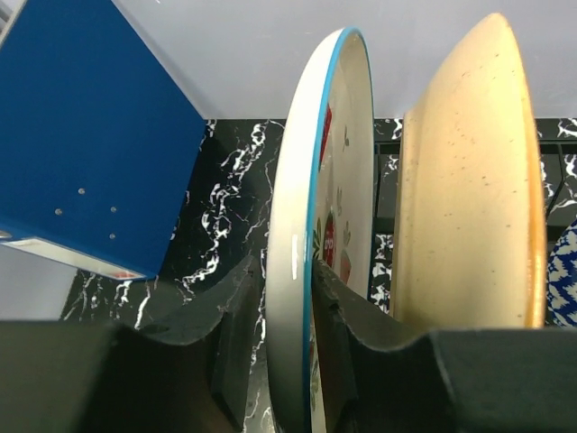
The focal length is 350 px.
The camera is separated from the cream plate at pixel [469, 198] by 3.5 inches.
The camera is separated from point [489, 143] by 3.4 inches.
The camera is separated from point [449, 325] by 3.4 inches.
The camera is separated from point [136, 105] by 18.2 inches.
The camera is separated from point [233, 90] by 21.3 inches.
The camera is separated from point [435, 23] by 14.8 inches.
